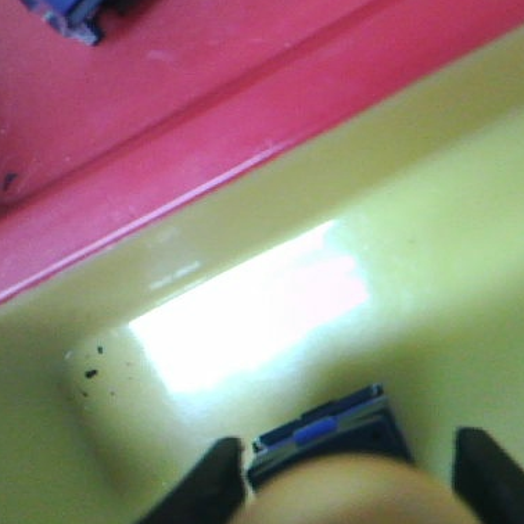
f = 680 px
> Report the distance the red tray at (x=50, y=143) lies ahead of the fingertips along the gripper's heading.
2.5 inches
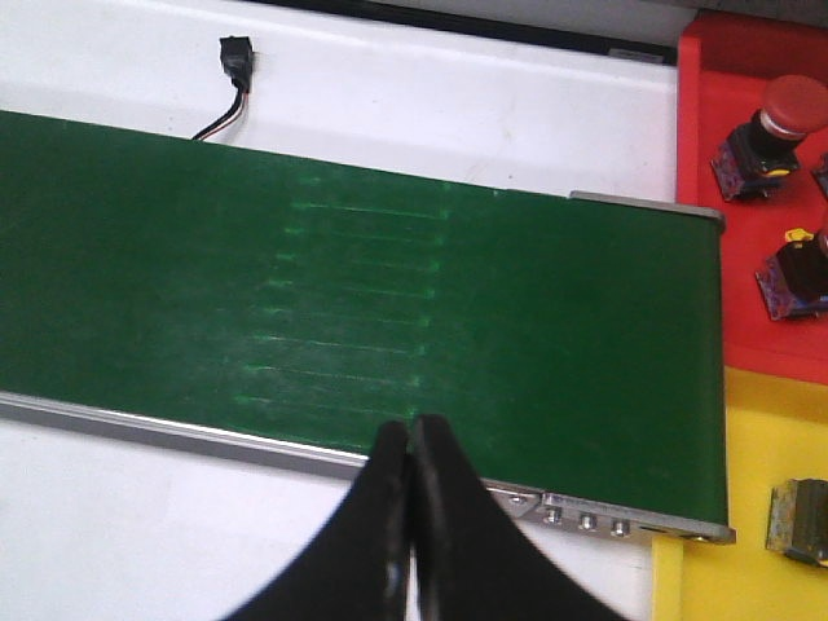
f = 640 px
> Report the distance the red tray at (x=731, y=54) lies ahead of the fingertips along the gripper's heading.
14.6 inches
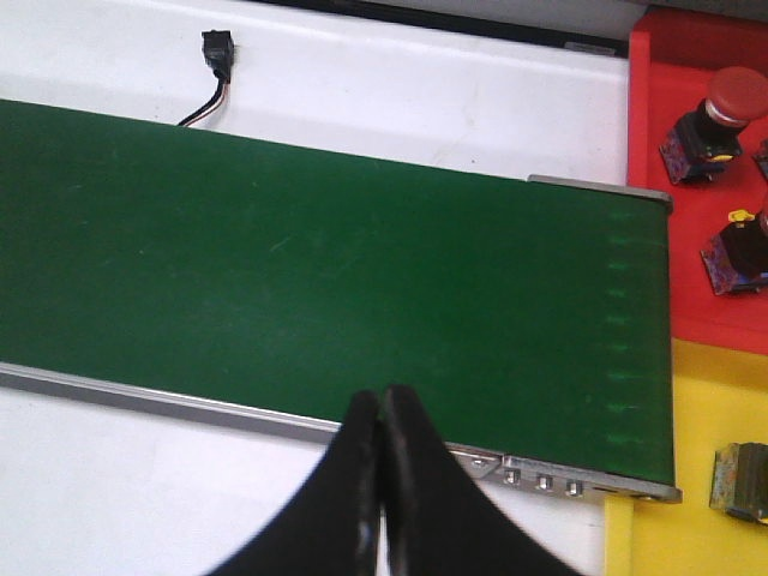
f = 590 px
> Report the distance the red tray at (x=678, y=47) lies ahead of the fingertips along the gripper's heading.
14.5 inches
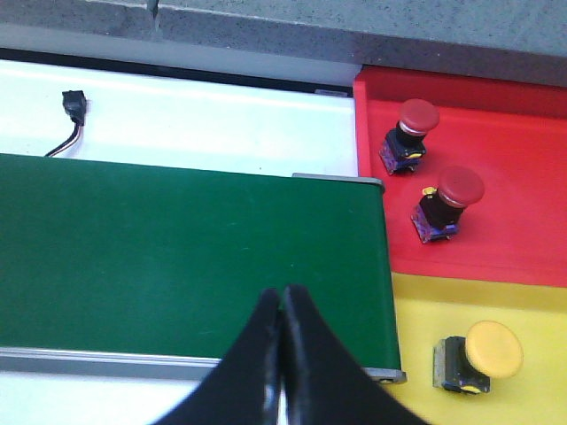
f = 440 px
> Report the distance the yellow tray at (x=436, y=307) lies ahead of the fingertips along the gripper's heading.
8.9 inches
